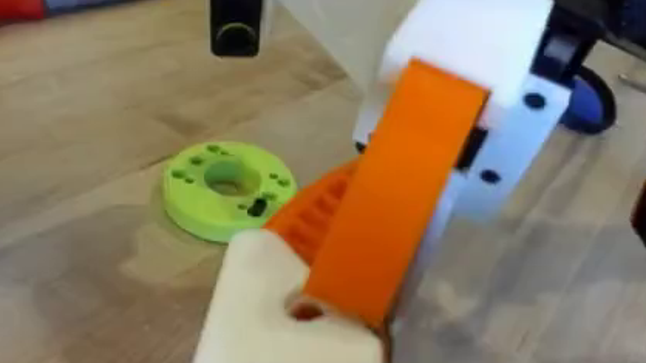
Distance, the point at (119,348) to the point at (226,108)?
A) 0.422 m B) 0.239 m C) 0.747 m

B) 0.239 m

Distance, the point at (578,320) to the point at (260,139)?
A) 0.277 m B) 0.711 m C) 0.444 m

A) 0.277 m

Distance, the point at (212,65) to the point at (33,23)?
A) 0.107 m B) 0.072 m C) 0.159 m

C) 0.159 m

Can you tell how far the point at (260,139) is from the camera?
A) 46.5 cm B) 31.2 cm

A) 46.5 cm

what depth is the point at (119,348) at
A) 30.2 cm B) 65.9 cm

A) 30.2 cm

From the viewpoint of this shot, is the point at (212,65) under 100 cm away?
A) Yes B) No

A) Yes

